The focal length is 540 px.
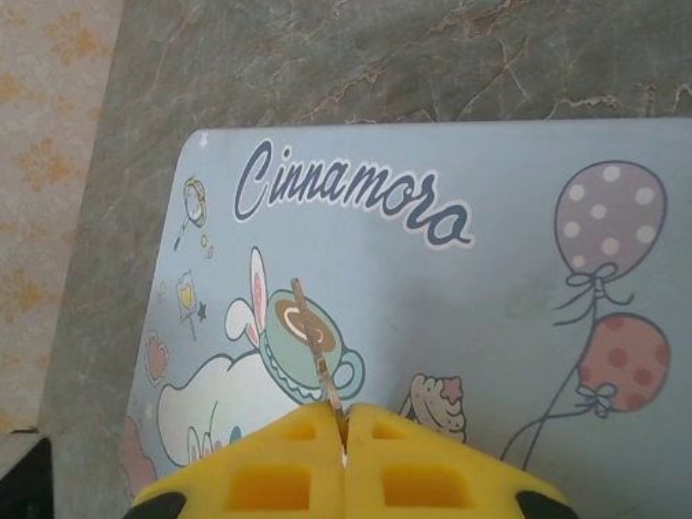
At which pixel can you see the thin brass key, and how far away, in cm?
(314, 337), 11.9 cm

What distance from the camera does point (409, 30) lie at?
0.218 meters

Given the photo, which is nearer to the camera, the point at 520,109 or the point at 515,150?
the point at 515,150

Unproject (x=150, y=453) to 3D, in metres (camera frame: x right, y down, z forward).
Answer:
(-0.061, 0.061, 0.171)

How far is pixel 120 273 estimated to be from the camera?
1.429 feet

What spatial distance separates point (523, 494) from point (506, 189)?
0.167ft

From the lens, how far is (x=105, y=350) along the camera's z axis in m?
0.438

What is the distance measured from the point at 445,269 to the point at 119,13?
63.4cm

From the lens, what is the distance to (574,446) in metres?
0.081

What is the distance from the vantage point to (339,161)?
12.5 centimetres

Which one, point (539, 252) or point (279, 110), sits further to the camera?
point (279, 110)

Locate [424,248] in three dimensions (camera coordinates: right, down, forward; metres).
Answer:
(0.015, -0.002, 0.104)

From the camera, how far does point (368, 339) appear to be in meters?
0.110

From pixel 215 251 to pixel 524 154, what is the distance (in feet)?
0.312

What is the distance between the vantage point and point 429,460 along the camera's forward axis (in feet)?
0.241

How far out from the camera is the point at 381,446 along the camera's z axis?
0.077 m

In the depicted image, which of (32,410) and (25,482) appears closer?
(25,482)

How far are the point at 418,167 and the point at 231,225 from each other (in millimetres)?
65
